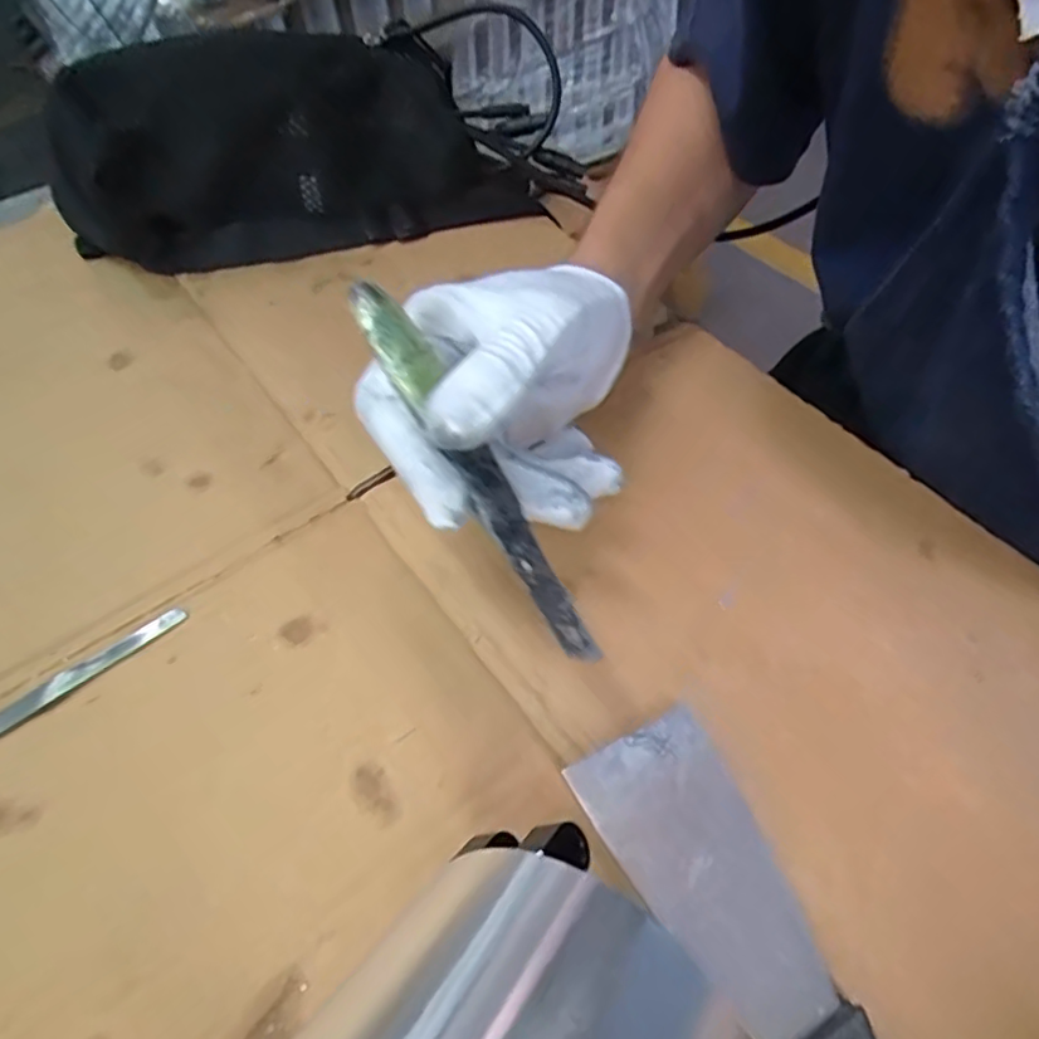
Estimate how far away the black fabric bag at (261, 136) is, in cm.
39.1
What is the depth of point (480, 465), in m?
0.215
